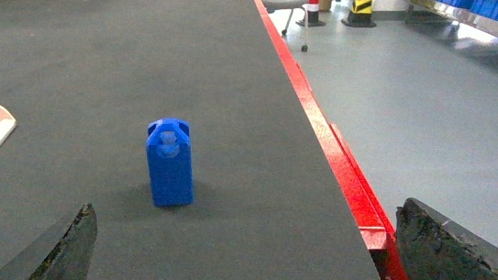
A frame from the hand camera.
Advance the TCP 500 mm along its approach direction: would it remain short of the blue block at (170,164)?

no

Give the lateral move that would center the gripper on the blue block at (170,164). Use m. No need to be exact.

left 0.06

